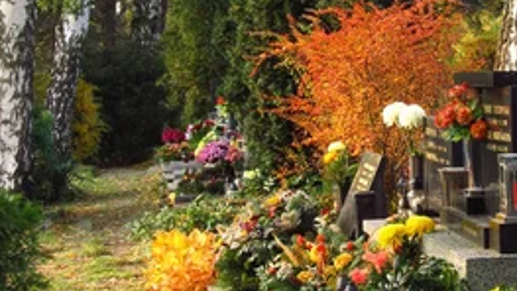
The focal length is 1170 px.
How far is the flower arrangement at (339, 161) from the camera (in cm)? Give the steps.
Endpoints: (339, 140), (339, 186)
Physical size ≈ 32.8 cm
Size in pixels = 186 - 140 = 46 px
Depth = focal length × physical size / size in pixels = 1170 × 32.8 / 46 = 834.3 cm
